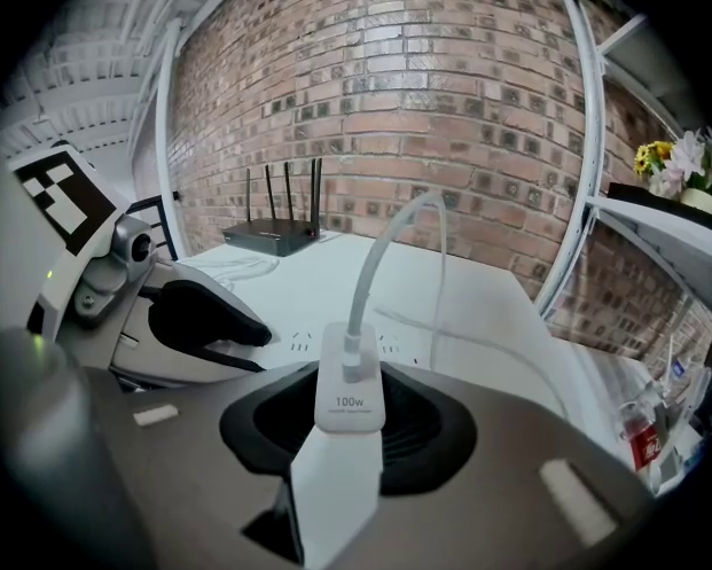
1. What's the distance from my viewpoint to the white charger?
~0.080 meters
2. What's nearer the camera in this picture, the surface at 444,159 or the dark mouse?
Not in frame
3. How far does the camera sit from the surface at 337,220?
~0.540 meters
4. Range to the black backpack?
No black backpack in this image
